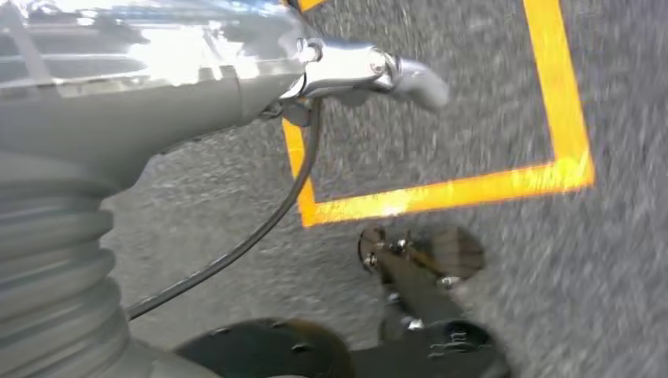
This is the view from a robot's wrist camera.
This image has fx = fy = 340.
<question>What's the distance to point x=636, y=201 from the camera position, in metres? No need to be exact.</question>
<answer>0.27 m</answer>
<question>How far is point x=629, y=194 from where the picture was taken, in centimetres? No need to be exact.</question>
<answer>27 cm</answer>
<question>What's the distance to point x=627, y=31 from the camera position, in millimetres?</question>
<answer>262 mm</answer>
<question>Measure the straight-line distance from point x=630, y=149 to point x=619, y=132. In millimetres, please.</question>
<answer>15 mm</answer>
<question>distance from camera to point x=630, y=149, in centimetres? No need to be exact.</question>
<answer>27 cm</answer>
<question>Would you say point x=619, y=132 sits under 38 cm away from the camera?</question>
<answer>Yes</answer>
